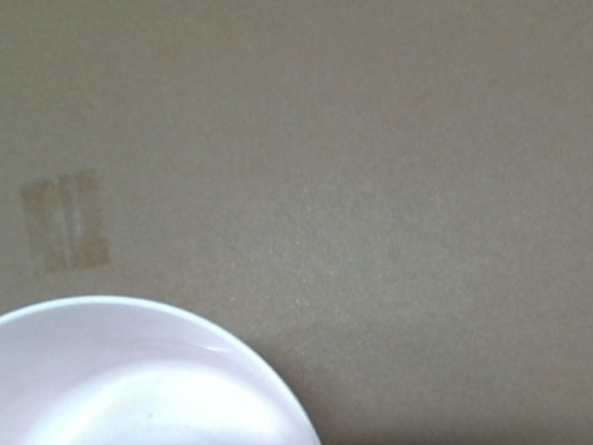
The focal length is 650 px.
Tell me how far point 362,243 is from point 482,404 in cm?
5.9

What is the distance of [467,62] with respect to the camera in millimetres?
200

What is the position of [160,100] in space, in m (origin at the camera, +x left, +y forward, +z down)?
(0.040, 0.207, -0.036)

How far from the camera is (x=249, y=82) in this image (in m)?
0.206

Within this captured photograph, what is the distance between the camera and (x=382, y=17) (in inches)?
8.13

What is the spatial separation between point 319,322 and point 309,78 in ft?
0.245

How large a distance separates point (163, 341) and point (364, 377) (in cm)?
5.7

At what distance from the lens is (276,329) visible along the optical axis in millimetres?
187

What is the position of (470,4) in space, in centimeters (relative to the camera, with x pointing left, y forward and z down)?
(-5.5, 20.5, -6.8)

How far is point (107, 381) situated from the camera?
0.188 meters

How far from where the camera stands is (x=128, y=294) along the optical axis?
19.5cm

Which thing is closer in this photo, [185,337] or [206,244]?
[185,337]

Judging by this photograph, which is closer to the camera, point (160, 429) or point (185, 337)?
point (185, 337)

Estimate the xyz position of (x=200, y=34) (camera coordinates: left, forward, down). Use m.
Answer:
(0.029, 0.211, -0.057)

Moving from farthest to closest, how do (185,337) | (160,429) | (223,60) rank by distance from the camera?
1. (223,60)
2. (160,429)
3. (185,337)

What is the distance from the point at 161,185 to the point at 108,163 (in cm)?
1.7

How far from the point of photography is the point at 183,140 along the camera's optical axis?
0.667 feet

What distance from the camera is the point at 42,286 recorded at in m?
0.197

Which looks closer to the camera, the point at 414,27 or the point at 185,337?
the point at 185,337

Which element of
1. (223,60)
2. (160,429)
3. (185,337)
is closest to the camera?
(185,337)

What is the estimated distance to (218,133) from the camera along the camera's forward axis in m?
0.203

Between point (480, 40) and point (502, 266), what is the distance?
7.1 cm

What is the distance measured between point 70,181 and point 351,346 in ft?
0.318
